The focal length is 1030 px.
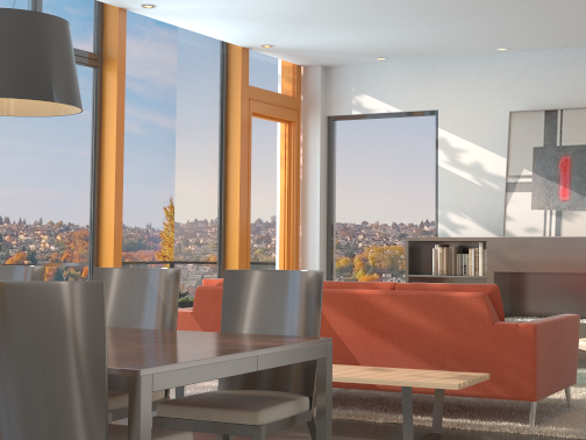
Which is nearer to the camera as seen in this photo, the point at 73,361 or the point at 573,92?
the point at 73,361

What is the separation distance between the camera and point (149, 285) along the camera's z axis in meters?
4.72

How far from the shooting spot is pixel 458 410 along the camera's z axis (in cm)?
648

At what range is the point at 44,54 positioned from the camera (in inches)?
156

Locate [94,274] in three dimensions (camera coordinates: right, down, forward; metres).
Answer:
(-0.88, 0.24, 4.74)

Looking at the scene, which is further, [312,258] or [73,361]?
[312,258]

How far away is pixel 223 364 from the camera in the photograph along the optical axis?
339 cm

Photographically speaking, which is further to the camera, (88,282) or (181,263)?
(181,263)

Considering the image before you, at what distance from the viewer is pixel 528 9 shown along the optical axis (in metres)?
8.86

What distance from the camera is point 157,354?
3443 mm

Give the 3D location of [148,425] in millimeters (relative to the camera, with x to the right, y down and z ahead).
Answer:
(-415, 593, 3061)

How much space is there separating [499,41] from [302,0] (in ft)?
8.25

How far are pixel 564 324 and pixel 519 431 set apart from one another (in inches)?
31.0

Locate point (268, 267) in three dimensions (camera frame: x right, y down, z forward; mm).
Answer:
(-268, 517, 11485)

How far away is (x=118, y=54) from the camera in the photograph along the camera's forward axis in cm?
915

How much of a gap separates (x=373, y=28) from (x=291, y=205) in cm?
273

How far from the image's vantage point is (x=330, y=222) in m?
11.9

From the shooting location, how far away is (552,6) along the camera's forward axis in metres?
8.70

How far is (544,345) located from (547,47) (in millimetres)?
5362

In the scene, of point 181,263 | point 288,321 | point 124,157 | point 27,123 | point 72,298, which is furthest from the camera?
point 181,263

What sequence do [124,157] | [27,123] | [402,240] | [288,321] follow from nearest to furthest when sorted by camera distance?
[288,321] → [27,123] → [124,157] → [402,240]

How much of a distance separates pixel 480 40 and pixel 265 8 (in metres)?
2.42

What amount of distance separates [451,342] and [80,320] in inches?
135
